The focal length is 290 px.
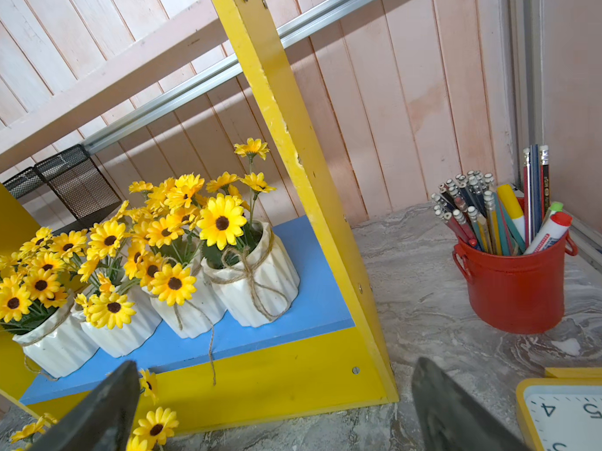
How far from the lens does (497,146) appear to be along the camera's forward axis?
559mm

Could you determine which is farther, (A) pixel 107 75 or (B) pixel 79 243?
(B) pixel 79 243

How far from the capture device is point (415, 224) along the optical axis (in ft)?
1.895

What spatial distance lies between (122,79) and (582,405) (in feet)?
1.449

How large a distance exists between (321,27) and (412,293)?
1.342ft

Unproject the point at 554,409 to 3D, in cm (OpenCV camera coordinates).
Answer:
(21.9, 14.8, 28.1)

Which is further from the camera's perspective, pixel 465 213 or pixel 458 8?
pixel 458 8

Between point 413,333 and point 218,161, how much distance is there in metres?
0.458

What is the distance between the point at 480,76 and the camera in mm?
502

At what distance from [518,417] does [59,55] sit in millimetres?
832

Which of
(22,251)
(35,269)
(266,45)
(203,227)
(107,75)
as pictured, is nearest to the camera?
(107,75)

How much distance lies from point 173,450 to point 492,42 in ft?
2.471

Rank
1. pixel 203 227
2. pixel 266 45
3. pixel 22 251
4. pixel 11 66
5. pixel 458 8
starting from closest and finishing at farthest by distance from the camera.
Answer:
pixel 266 45, pixel 203 227, pixel 22 251, pixel 458 8, pixel 11 66

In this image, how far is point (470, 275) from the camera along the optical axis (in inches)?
14.27

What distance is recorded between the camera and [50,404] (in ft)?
1.314

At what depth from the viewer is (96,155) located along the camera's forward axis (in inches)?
23.89

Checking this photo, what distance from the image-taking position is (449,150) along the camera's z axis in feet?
1.856

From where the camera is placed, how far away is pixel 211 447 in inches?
15.87

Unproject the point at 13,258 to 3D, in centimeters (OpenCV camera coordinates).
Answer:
(-39.9, 4.3, 37.6)

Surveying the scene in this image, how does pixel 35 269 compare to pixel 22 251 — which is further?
pixel 35 269

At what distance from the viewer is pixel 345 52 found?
487mm

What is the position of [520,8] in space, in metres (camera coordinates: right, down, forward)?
(0.311, -0.290, 0.429)

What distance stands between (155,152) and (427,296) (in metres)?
0.572
